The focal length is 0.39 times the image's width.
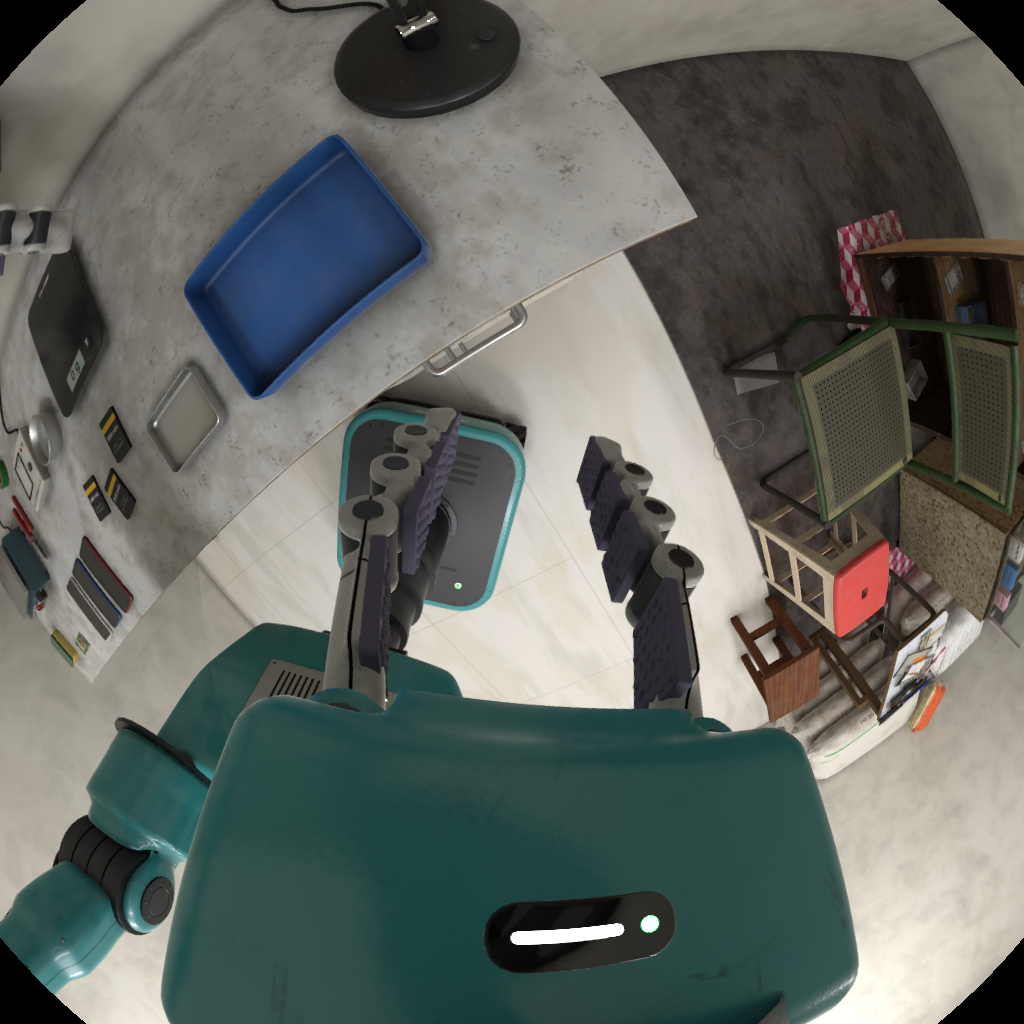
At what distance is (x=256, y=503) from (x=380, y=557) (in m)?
1.498

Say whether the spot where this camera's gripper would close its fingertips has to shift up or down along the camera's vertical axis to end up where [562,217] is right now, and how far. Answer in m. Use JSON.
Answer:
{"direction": "up", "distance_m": 0.223}

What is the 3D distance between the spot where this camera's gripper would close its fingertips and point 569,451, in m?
1.076

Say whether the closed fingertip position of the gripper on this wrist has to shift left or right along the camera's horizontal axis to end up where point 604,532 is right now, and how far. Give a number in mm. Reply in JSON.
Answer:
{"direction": "right", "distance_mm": 27}

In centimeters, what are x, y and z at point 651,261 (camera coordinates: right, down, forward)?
(39.9, -71.6, 94.6)

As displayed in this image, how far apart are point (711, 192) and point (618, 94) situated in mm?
421

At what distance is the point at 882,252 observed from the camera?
0.708 meters

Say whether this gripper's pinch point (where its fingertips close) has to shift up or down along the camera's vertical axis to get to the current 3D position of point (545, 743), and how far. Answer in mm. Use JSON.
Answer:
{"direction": "down", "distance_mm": 44}

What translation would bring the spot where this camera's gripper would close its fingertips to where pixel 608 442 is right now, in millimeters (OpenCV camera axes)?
(34, -11, 5)

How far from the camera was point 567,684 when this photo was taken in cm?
164.6

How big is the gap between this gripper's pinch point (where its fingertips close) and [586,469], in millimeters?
29

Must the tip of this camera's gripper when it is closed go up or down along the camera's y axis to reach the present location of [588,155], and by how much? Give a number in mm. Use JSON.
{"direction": "up", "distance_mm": 280}

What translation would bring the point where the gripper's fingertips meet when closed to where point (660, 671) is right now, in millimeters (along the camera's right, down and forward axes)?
(28, 51, -71)

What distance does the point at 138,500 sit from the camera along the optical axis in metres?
0.370

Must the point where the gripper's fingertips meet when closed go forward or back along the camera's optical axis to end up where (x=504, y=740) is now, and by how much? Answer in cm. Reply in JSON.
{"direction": "back", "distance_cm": 10.7}

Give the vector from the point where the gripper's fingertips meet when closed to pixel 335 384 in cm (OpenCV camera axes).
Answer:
(-16.2, -9.8, 17.5)

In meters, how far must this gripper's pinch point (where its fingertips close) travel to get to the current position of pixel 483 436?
0.808

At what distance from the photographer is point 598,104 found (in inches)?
8.32

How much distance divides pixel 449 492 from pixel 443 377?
14.03 inches

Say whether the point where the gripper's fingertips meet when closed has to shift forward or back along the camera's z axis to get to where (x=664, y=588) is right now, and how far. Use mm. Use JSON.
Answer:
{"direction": "back", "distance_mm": 58}
